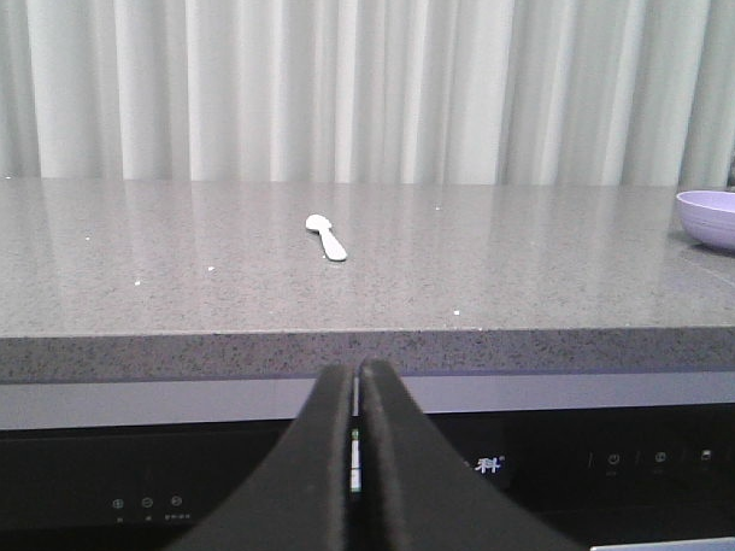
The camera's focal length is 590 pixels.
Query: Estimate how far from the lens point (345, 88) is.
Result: 104.6 centimetres
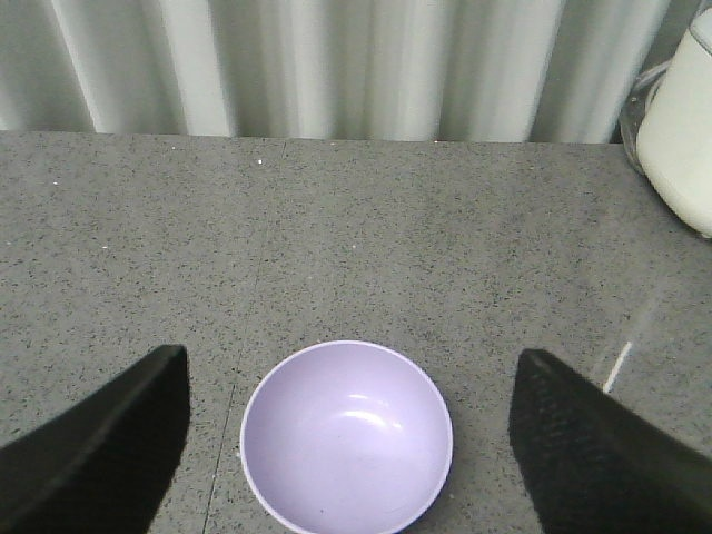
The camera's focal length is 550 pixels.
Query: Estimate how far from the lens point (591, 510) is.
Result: 8.7 centimetres
